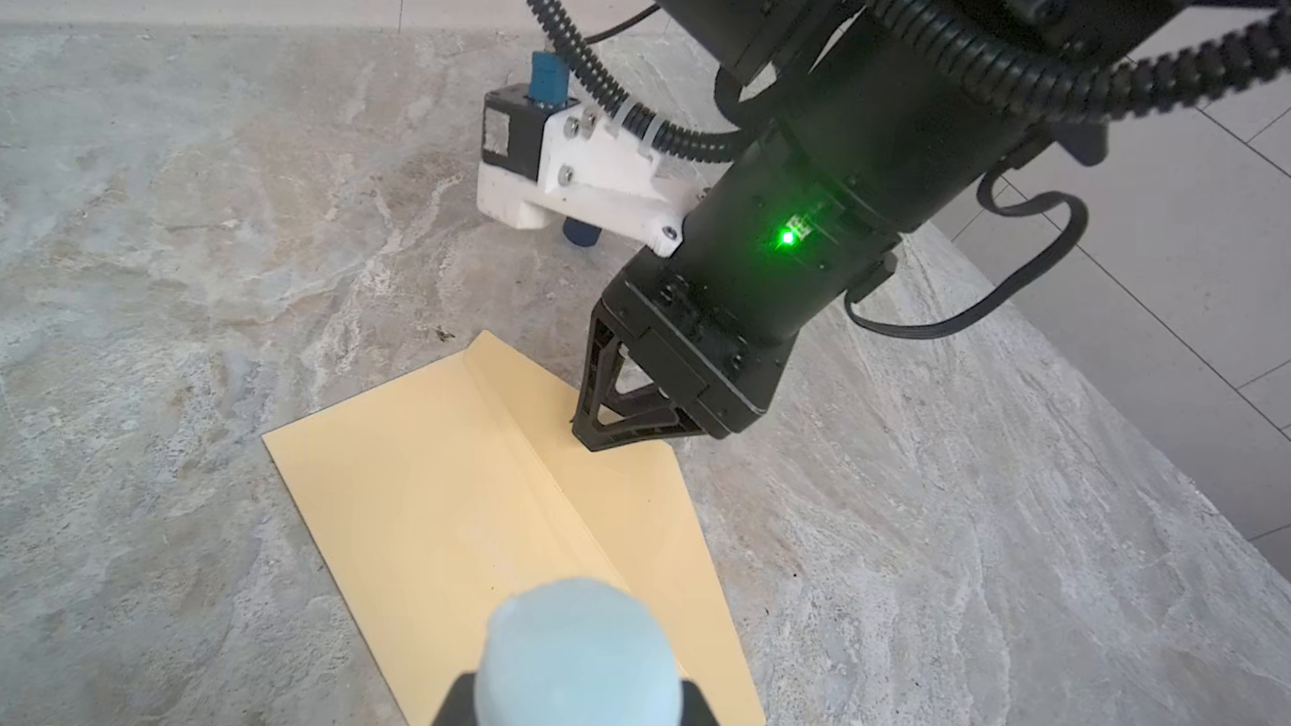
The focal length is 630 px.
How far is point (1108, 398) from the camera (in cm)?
58.5
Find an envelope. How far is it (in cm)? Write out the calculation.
Location: (453, 493)
Opposite edges: (372, 652), (691, 503)
Size in the image = √((691 − 372)² + (652 − 503)²) = 352 px
Real size ≈ 17.1 cm
Depth = focal length × real size / size in the image = 630 × 17.1 / 352 = 30.6 cm
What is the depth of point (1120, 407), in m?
0.580
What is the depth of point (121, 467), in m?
0.261
